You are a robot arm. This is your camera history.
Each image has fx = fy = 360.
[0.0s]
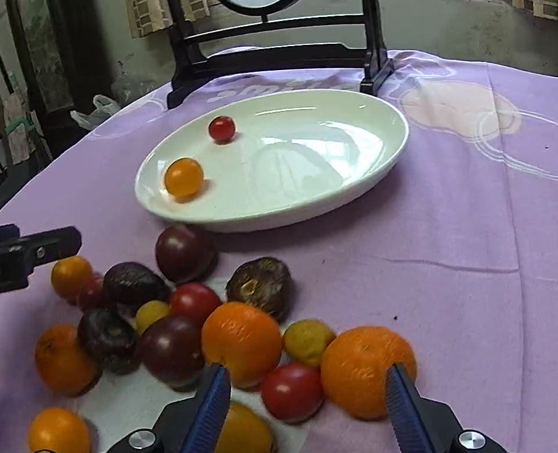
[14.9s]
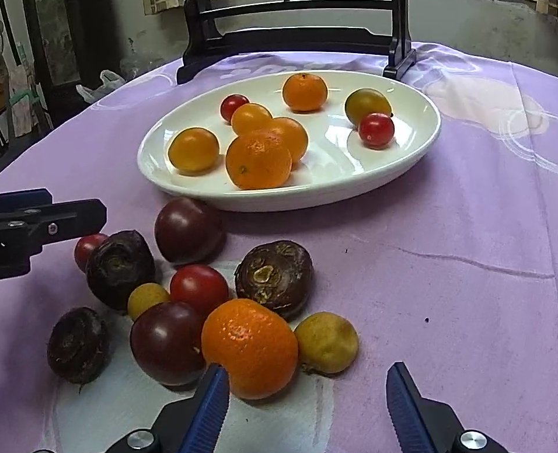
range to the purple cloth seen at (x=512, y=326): 0.153 metres
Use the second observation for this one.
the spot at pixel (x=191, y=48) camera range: 0.560 metres
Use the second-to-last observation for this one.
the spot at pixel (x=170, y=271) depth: 0.235 metres
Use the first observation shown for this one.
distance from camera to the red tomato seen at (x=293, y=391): 0.148 metres
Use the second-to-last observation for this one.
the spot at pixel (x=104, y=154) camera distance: 0.477 metres
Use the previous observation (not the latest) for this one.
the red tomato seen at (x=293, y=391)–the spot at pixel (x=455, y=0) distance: 1.117 metres
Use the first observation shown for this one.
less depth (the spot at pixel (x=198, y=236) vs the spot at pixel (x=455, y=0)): the spot at pixel (x=198, y=236)
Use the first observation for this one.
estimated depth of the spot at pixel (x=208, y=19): 1.198 metres
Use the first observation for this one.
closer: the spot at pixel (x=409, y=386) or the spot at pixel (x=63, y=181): the spot at pixel (x=409, y=386)
